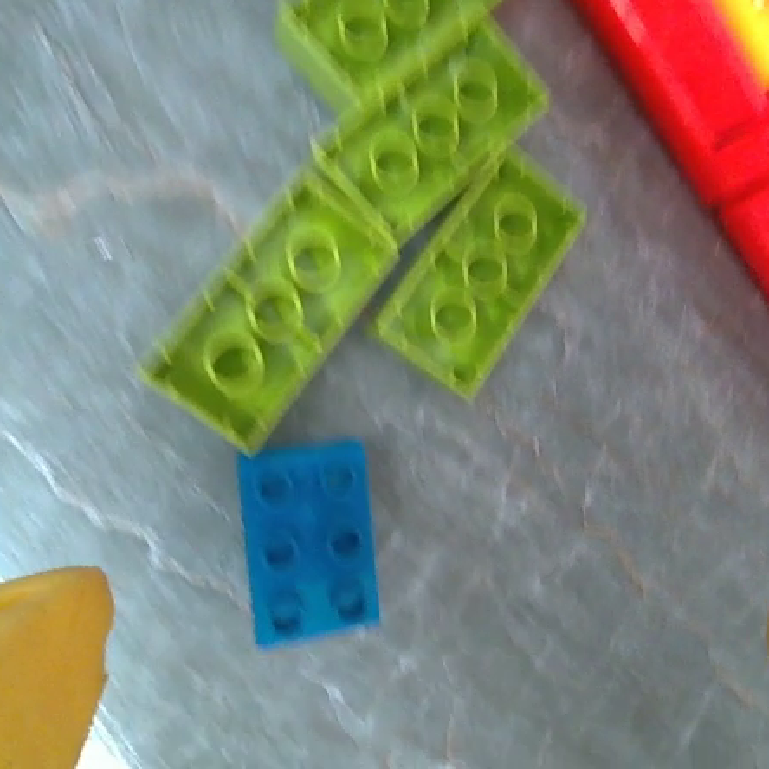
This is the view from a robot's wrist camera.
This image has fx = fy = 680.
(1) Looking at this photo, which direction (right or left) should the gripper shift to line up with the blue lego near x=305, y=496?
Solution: left
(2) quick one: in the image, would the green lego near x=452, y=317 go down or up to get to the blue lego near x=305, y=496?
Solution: down
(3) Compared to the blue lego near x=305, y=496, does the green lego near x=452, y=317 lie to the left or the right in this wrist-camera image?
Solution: right
